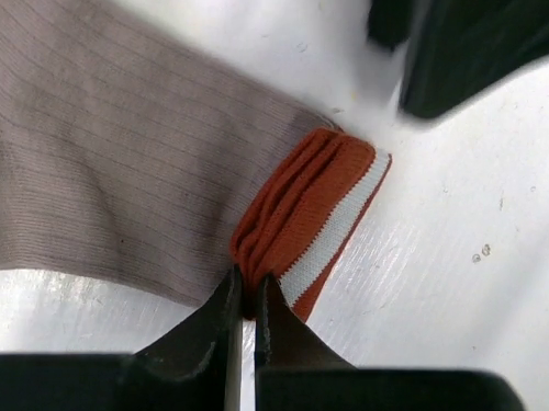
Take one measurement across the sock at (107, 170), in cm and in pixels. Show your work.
True span ≈ 8.6 cm
Endpoints: (93, 276), (128, 13)
Span in the image = √((128 − 93)² + (276 − 13)²) = 265 px
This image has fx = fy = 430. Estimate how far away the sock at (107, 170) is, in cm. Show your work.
Distance from the camera = focal length × true span / span in the image = 430 × 8.6 / 265 = 14.0 cm
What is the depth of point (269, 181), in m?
0.14
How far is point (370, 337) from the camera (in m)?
0.17
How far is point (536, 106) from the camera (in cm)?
16.3
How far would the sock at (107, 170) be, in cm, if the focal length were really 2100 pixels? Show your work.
Distance from the camera = focal length × true span / span in the image = 2100 × 8.6 / 265 = 68.2 cm
